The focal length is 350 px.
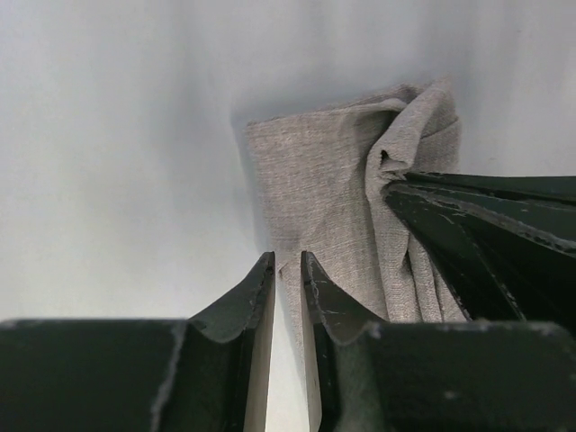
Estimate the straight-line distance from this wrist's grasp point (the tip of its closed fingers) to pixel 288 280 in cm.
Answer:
2.4

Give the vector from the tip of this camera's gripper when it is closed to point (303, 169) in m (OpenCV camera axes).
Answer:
(0.008, -0.037, 0.000)

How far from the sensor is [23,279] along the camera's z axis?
0.567 feet

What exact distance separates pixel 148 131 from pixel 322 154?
78 mm

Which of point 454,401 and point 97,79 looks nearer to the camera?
point 454,401

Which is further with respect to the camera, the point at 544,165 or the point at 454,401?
the point at 544,165

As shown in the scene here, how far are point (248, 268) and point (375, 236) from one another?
6.7 centimetres

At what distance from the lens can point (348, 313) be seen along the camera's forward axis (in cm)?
8.5

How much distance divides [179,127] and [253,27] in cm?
5.3

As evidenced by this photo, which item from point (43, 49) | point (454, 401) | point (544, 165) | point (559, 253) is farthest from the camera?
point (544, 165)

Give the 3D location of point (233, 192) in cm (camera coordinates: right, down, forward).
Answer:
(-2.7, -1.1, 17.0)

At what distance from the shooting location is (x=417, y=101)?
0.477 ft

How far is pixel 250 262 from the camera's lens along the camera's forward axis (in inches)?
7.19

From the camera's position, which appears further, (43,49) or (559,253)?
(43,49)

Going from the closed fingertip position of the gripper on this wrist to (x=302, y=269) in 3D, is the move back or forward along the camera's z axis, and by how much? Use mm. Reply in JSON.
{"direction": "back", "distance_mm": 22}

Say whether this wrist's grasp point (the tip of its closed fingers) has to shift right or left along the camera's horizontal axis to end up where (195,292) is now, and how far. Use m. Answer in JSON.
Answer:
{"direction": "left", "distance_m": 0.048}

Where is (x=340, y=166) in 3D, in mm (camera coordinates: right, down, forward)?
(22, -21, 155)

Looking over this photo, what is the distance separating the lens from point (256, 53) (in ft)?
0.500

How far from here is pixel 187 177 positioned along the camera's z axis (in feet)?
0.544

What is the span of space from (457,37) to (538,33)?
3.9cm

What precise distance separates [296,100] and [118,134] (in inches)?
3.20

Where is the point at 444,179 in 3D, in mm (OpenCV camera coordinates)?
(56, -13, 127)

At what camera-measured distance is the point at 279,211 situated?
0.154 meters

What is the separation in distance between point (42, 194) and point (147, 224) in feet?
0.156

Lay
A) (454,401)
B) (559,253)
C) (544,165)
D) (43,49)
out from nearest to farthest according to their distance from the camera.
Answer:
(454,401)
(559,253)
(43,49)
(544,165)

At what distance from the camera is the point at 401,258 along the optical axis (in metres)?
0.177

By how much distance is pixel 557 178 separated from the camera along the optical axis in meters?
0.105
